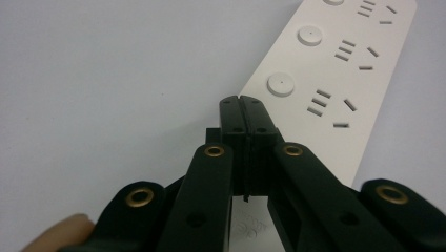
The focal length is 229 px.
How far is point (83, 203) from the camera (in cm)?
13.0
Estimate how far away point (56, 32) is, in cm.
19.8
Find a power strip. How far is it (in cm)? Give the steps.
Location: (325, 79)
Edges: (268, 51), (385, 94)
Size in pixels = √((385 − 268)² + (94 − 51)²) = 125 px
Actual size ≈ 6.9 cm
Depth = focal length × actual size ÷ size in pixels = 229 × 6.9 ÷ 125 = 12.6 cm
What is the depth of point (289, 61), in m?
0.14
